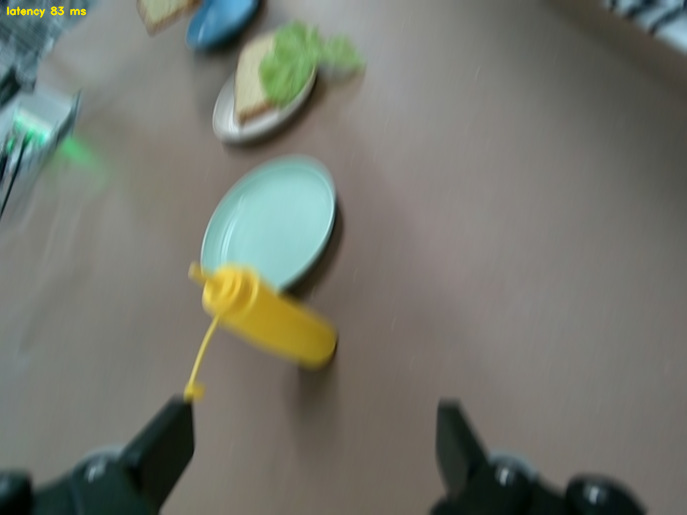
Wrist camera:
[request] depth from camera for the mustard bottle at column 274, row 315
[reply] 13.3in
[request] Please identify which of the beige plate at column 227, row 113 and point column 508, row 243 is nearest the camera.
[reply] Point column 508, row 243
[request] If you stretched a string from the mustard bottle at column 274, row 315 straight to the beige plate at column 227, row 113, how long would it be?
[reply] 19.1in
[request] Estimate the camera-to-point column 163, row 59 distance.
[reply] 38.4in
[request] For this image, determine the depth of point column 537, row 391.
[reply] 12.7in
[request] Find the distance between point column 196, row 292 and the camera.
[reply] 21.8in
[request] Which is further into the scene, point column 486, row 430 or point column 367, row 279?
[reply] Point column 367, row 279
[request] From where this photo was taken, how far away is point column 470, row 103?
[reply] 19.2in
